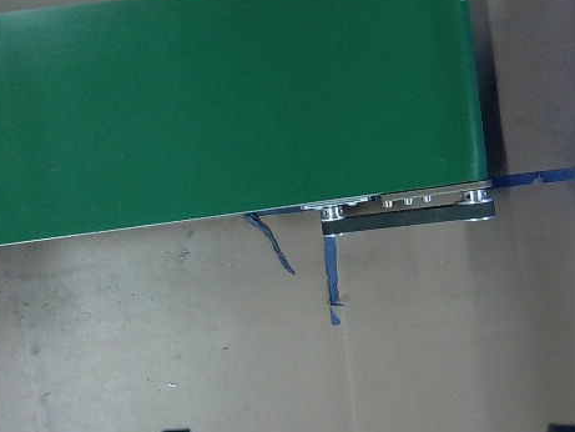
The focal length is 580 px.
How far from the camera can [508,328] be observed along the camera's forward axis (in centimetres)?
47.7

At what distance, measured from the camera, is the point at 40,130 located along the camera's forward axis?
0.397 meters

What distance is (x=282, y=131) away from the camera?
0.396 m

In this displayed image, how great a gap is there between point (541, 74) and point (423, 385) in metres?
0.274

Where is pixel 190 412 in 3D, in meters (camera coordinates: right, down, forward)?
(-0.080, 0.162, 0.480)

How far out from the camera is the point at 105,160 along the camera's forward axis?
0.397 m

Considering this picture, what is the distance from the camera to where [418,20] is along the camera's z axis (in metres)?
0.392

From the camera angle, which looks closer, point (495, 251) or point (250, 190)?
point (250, 190)

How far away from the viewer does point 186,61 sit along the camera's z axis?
39.4 cm

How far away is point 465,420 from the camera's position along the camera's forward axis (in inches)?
18.95

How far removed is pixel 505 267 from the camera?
47.4cm

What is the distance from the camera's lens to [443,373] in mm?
479

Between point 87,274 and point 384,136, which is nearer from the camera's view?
point 384,136

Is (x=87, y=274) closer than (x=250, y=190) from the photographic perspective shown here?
No

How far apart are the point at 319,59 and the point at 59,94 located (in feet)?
0.571

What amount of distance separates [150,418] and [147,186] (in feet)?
0.670

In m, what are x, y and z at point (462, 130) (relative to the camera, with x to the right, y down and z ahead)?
(0.120, -0.059, 0.396)

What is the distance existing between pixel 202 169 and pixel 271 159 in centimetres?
4.7

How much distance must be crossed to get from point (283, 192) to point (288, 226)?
7.8 cm

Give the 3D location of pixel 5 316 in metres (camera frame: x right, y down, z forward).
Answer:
(-0.224, 0.080, 0.474)

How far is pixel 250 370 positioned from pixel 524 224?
257 mm
